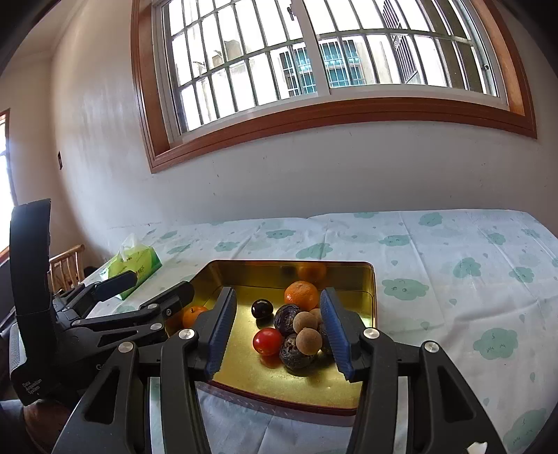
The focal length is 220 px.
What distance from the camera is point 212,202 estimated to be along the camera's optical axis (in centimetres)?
78.1

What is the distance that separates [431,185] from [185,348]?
0.653m

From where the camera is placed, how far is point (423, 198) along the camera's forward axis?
1.661 ft

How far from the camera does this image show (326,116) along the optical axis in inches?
19.92

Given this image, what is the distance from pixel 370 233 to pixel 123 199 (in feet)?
4.186

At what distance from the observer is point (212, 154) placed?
2.262ft

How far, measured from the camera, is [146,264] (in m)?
0.403

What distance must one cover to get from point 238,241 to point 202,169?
408mm

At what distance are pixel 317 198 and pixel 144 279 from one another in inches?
20.34

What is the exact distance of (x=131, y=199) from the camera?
0.976 metres

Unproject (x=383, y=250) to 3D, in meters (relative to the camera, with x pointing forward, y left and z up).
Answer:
(0.336, -0.181, -0.023)

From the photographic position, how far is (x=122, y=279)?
0.181 meters

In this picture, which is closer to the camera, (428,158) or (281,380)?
(281,380)

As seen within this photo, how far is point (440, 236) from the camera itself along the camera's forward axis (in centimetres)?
32.3

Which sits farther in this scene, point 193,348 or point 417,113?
point 417,113

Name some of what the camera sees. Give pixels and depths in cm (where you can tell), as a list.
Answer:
- dark plum (262, 308): 25.5 cm
- green tissue pack (136, 267)
- gold tin tray (369, 279)
- tangerine (302, 295): 24.2 cm
- red cherry tomato (268, 341): 19.6 cm
- wooden chair (64, 269)

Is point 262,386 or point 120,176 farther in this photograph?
point 120,176

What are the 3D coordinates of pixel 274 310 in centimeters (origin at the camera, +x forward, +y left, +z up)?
(26.8, 0.5, -9.4)
